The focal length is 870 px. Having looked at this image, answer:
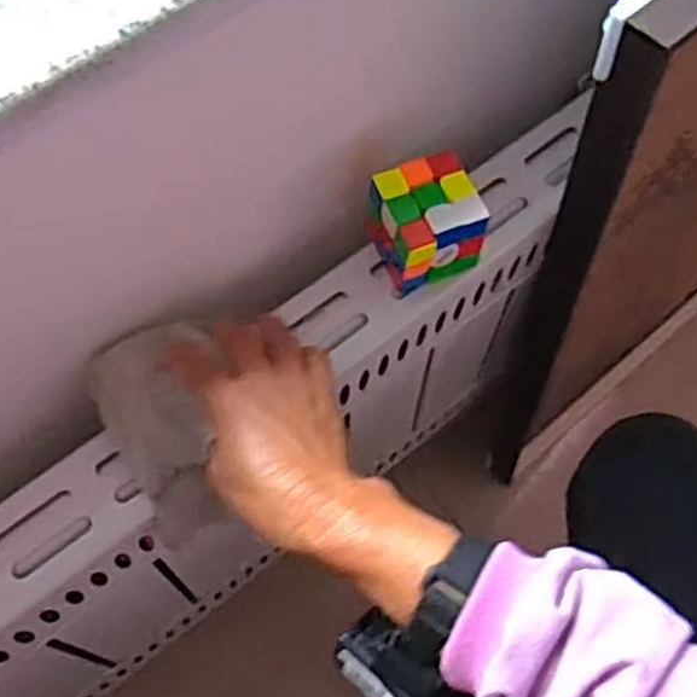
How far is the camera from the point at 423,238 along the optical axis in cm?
50.8

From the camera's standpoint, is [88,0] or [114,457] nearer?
[88,0]

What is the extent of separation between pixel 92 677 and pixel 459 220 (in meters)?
0.480

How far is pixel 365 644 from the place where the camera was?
1.347 ft

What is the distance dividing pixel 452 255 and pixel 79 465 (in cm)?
25.2

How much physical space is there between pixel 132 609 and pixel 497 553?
39.1 centimetres

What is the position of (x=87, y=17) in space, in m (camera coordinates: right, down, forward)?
(-0.102, -0.128, 0.348)

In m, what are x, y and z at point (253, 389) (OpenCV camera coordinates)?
(-0.049, 0.022, 0.448)

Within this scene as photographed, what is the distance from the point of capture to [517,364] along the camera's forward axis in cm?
75.4

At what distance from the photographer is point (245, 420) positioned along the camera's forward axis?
0.436 meters

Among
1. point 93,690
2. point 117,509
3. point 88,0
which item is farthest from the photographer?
point 93,690

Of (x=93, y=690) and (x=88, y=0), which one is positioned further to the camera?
(x=93, y=690)

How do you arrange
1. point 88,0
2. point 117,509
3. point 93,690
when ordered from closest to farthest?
point 88,0 < point 117,509 < point 93,690

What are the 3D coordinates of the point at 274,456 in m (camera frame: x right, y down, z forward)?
(-0.036, 0.054, 0.426)

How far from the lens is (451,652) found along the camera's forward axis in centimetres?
37.8

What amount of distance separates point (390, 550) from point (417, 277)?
0.197 meters

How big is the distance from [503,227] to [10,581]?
0.374 metres

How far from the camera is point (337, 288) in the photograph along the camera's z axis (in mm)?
552

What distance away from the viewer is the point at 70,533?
48.8 centimetres

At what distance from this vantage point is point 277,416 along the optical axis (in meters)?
0.438

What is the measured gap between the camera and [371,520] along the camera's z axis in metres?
0.402

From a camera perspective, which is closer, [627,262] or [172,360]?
[172,360]

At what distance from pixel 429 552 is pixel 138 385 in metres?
0.198
